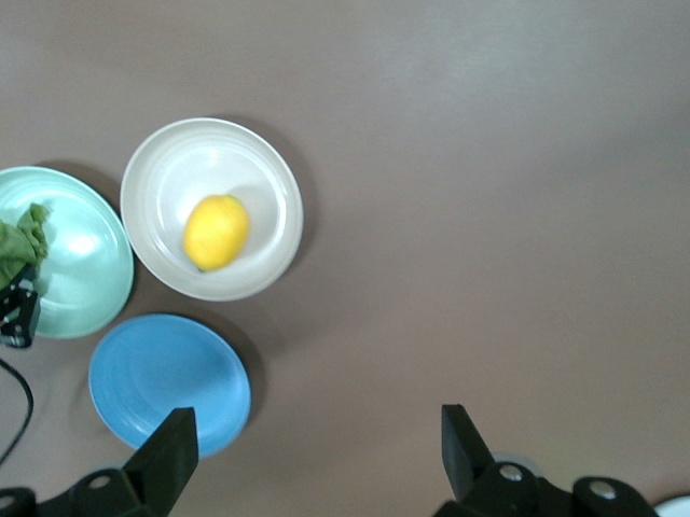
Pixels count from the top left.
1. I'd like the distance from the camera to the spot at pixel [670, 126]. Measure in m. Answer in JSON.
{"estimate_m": 0.433}
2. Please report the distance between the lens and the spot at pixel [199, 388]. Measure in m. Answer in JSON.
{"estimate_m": 0.517}
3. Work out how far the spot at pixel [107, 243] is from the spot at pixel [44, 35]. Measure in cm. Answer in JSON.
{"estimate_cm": 22.6}
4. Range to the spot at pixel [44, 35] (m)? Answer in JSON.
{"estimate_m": 0.434}
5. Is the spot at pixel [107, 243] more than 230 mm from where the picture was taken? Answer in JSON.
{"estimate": true}
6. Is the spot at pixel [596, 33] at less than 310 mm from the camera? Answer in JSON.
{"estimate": false}
